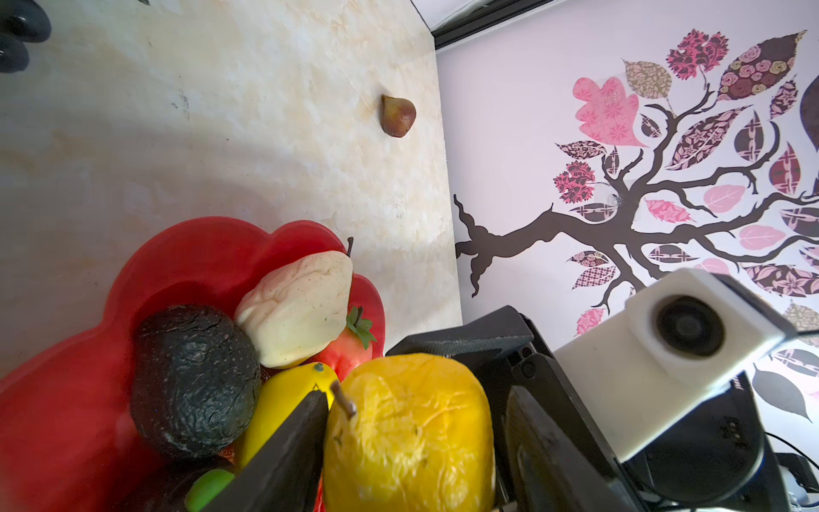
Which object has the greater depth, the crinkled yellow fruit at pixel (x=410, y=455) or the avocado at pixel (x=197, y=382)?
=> avocado
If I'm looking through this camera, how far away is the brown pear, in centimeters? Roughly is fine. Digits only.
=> 40
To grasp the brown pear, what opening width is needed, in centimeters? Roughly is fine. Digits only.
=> 5
